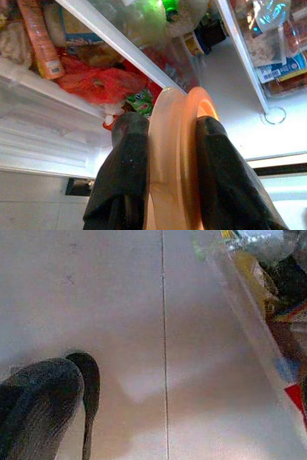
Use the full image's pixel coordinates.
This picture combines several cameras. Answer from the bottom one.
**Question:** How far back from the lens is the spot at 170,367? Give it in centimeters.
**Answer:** approx. 62 cm

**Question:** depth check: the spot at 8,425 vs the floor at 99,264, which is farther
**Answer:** the floor at 99,264

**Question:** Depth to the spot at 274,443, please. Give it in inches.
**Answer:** approx. 25 in

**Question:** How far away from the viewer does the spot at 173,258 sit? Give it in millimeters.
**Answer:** approx. 607 mm

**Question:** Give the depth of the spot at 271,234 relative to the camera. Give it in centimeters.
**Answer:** approx. 40 cm

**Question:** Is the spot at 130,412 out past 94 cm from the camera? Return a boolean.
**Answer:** false

